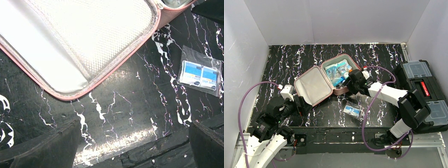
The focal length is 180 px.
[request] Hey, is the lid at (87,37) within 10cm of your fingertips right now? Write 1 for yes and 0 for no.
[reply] 0
